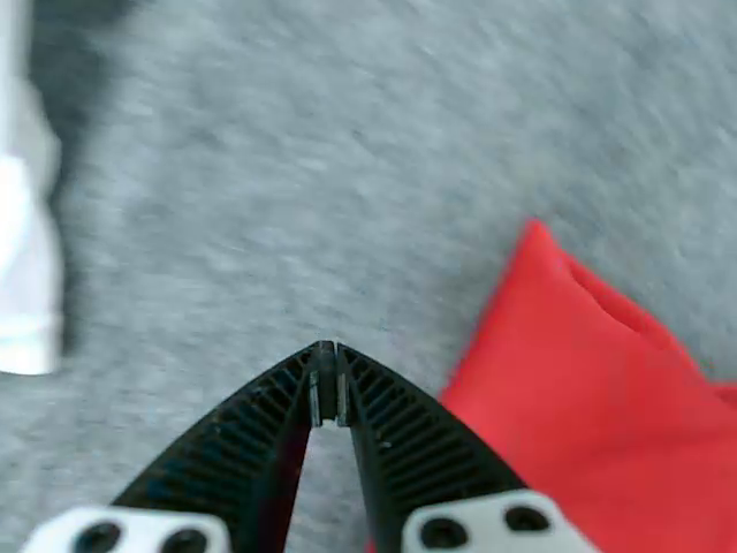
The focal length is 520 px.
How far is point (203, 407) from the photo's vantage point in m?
0.195

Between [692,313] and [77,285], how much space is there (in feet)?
0.786

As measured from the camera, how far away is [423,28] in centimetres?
19.7

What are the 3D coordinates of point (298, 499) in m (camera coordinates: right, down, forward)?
(-0.021, 0.087, 0.201)

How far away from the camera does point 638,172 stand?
212 mm

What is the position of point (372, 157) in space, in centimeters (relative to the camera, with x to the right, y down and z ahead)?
(0.7, -4.2, 19.7)

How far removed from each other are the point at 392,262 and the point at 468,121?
6.1 cm

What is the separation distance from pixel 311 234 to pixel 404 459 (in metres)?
0.117

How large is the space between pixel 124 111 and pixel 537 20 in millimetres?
158

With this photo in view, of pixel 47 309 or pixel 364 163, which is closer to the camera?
pixel 47 309

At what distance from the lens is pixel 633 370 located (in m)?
0.202

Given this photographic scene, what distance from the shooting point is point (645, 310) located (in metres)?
0.213

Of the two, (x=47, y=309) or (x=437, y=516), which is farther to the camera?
(x=47, y=309)

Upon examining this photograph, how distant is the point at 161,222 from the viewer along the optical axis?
18.9 centimetres

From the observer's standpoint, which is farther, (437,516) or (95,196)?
(95,196)

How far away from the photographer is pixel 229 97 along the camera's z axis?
0.190 metres

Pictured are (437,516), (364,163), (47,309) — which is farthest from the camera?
(364,163)

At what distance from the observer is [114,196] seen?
0.186 m

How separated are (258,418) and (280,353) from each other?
0.307 ft

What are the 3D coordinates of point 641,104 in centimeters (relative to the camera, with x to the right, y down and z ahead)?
(11.4, -6.6, 21.0)

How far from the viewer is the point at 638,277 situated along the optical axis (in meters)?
0.214

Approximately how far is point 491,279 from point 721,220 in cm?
10.1

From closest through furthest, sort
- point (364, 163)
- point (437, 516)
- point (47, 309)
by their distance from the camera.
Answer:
point (437, 516), point (47, 309), point (364, 163)
